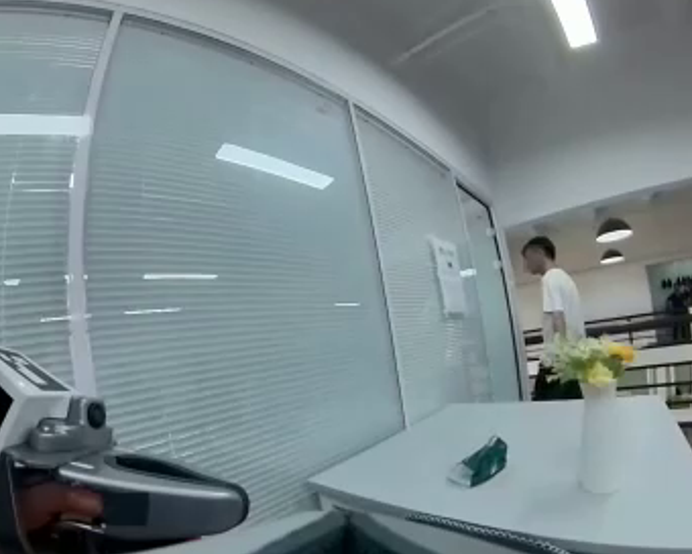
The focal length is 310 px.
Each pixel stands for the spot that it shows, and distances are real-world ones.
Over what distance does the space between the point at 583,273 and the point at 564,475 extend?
19.693ft

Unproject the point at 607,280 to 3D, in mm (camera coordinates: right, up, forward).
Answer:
(4761, 211, 4711)

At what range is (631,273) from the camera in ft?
14.343

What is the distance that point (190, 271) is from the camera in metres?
0.804

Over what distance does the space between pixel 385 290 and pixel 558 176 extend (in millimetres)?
2516

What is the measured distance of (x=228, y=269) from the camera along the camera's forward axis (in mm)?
886

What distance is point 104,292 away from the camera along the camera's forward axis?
0.636 m

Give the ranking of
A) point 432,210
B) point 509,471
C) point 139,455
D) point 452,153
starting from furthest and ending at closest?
1. point 452,153
2. point 432,210
3. point 509,471
4. point 139,455

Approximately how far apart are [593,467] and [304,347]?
2.824ft

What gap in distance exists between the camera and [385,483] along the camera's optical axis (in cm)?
69.3

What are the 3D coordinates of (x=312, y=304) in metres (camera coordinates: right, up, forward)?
(-0.117, -0.093, 1.065)

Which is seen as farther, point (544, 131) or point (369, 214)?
point (544, 131)

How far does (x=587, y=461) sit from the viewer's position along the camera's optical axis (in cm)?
45.4

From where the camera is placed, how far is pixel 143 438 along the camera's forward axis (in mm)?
577

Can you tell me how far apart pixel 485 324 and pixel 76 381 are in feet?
7.612

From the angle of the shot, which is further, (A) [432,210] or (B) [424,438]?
(A) [432,210]

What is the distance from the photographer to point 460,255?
6.905 ft

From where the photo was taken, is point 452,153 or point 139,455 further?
point 452,153

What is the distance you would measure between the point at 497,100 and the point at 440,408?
3.396 metres

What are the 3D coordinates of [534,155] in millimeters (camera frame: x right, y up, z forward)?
(1849, 1302, 2855)

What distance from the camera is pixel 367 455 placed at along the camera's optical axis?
0.939 meters

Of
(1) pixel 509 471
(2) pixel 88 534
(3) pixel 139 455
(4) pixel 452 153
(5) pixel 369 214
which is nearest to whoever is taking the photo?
(2) pixel 88 534

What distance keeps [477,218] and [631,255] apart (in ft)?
13.290
